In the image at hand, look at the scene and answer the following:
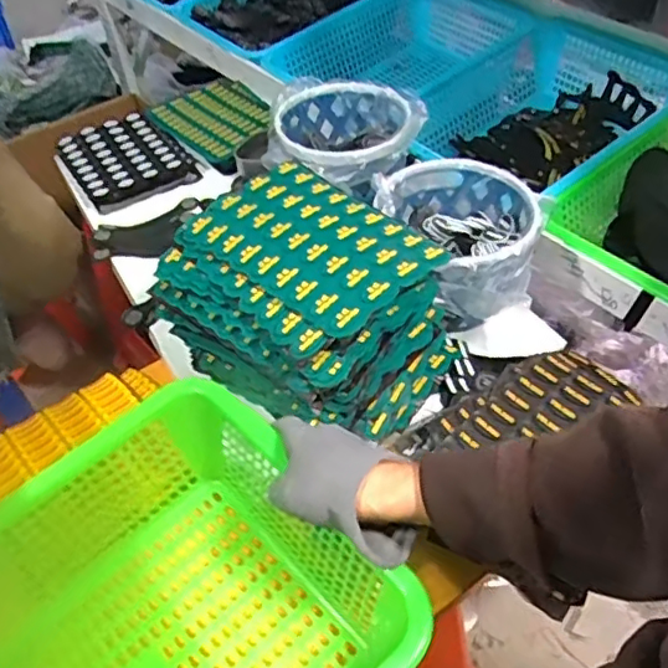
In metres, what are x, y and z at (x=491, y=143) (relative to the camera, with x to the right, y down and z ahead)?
(0.230, -0.279, 1.012)

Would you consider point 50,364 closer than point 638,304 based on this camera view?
No

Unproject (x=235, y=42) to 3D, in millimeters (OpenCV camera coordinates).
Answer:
(-167, -494, 1174)

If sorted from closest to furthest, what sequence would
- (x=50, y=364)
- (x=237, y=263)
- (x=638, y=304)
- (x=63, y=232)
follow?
1. (x=237, y=263)
2. (x=638, y=304)
3. (x=63, y=232)
4. (x=50, y=364)

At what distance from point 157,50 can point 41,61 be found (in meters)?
0.30

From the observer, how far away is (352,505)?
453 mm

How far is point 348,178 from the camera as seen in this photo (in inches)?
31.29

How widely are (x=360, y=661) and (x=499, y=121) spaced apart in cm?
80.4

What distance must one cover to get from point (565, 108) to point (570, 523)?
2.636 ft

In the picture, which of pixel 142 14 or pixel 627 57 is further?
pixel 142 14

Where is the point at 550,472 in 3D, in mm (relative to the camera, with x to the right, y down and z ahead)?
(127, 81, 406)

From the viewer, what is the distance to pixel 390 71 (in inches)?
47.94

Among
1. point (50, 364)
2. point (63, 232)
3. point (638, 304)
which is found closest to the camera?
point (638, 304)

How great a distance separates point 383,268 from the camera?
56.1 centimetres

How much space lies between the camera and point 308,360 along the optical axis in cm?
53.4

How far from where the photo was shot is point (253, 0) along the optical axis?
1.31 m

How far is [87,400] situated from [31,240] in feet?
0.92

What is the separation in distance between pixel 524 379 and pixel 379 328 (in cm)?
17.3

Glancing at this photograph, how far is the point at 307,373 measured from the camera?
0.54 m

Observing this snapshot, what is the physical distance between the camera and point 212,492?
617 millimetres

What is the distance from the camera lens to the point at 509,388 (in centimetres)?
63.6

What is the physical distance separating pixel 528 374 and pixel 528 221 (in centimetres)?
17.3

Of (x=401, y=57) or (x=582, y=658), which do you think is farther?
(x=401, y=57)
